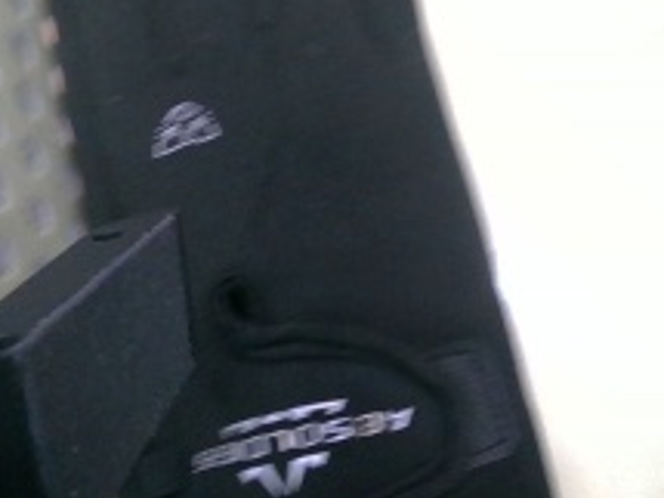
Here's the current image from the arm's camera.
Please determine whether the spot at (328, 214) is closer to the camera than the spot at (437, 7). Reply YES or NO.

YES

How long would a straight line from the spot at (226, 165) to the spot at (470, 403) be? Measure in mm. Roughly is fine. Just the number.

78

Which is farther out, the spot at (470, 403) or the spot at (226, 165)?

spot at (226, 165)

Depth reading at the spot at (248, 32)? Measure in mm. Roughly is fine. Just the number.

174

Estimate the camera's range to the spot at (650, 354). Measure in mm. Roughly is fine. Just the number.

166

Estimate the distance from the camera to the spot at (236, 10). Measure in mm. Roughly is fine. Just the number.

178

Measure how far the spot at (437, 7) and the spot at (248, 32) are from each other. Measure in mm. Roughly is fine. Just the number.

63

